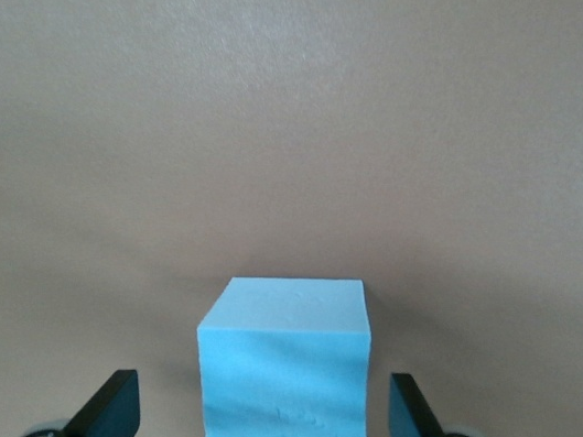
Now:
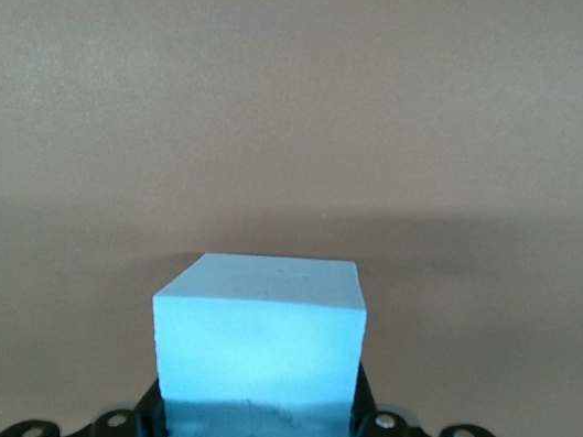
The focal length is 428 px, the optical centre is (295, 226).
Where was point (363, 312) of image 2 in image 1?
moved
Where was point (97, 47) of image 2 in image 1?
out of view
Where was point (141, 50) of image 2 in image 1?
out of view
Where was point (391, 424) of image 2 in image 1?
on the gripper
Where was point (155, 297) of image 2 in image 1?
moved
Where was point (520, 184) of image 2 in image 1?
out of view
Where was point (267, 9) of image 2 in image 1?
out of view
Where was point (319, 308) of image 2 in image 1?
moved
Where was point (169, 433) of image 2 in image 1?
on the gripper
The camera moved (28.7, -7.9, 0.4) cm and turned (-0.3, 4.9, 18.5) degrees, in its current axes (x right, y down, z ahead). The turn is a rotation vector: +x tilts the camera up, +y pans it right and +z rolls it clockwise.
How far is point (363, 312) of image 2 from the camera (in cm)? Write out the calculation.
In image 1: it moved, so can't triangulate
Depth: about 11.9 cm
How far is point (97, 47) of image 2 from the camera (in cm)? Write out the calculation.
In image 1: out of view, so can't triangulate
Depth: about 17.5 cm
